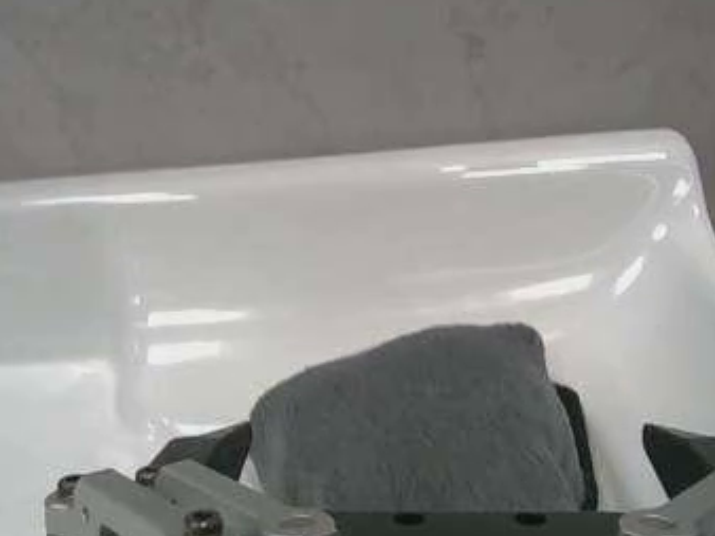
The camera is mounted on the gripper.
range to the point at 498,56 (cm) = 30.8
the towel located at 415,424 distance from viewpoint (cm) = 21.9
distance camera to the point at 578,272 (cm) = 29.9
